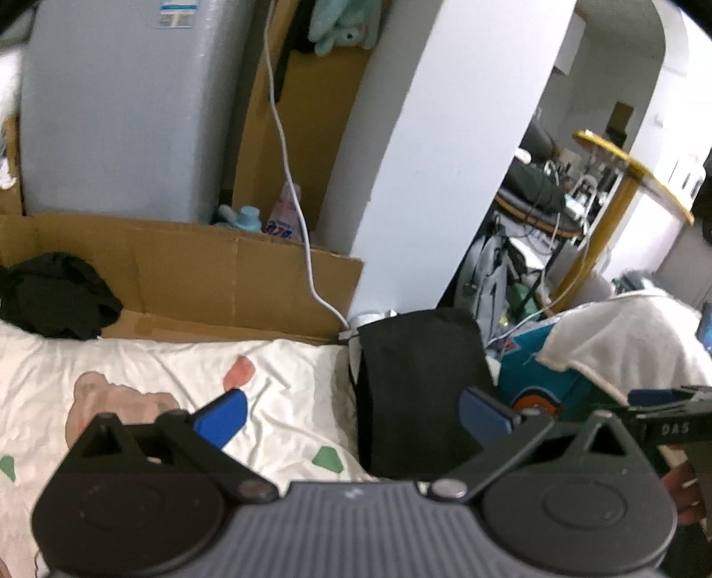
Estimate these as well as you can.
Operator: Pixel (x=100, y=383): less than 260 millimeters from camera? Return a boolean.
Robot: False
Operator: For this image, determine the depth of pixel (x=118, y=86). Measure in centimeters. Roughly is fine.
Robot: Approximately 35 centimeters
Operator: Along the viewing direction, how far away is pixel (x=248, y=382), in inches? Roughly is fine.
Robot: Approximately 22 inches
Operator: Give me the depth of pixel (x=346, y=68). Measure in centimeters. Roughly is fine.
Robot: Approximately 60 centimeters
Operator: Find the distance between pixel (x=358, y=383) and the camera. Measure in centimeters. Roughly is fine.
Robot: Approximately 60 centimeters
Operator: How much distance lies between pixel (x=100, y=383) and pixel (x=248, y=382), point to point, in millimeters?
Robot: Approximately 283 millimeters
